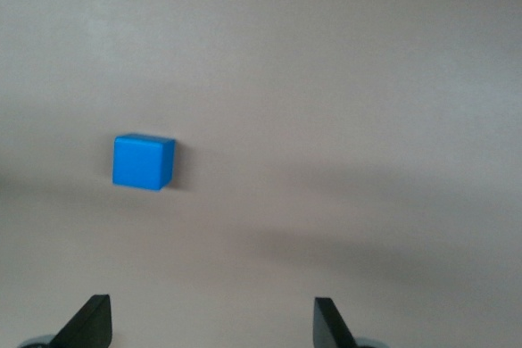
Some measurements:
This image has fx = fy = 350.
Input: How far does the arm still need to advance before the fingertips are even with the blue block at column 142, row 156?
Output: 190 mm
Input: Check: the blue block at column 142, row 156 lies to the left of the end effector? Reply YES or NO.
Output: YES
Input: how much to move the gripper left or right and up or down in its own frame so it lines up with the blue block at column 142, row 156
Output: 84 mm left / 61 mm up
